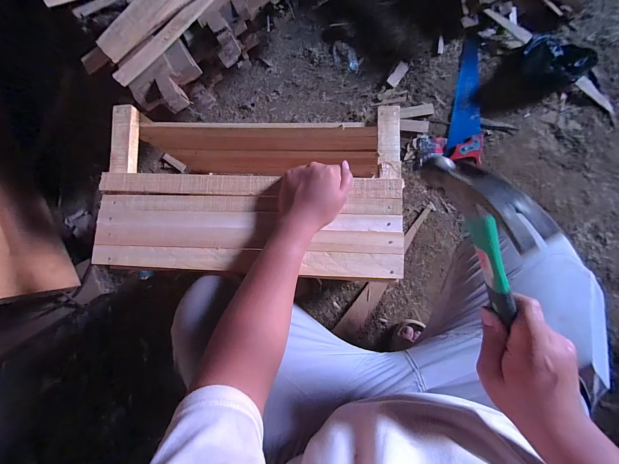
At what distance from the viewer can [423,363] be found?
0.40 meters

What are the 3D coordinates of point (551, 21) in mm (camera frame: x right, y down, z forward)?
(693, -601, 762)

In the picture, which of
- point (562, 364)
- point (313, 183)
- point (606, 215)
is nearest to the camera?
point (562, 364)

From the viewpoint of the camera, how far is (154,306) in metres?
0.88

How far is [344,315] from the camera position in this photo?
77.6 cm

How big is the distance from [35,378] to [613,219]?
172.4cm

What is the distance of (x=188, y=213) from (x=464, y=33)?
926mm

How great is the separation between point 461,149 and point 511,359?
0.65m

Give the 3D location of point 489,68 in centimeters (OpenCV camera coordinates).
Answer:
(51.7, -47.2, 76.8)

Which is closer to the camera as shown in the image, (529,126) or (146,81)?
(146,81)

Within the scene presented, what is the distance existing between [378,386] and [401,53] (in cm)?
87.5

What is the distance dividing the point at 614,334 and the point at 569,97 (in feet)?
2.08

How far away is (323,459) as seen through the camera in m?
0.27

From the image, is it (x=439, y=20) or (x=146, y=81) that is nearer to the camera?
(x=146, y=81)

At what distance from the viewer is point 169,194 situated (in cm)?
46.4

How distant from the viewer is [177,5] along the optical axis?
1.496 ft

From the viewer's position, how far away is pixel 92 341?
31.77 inches

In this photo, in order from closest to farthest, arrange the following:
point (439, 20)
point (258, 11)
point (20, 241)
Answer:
point (258, 11)
point (20, 241)
point (439, 20)

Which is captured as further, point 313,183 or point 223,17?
point 223,17

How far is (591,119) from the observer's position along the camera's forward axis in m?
0.73

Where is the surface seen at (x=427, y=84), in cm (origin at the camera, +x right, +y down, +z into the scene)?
(35.0, -43.6, 79.1)

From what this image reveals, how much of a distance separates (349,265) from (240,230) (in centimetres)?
18.9

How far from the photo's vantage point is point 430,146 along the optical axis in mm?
770
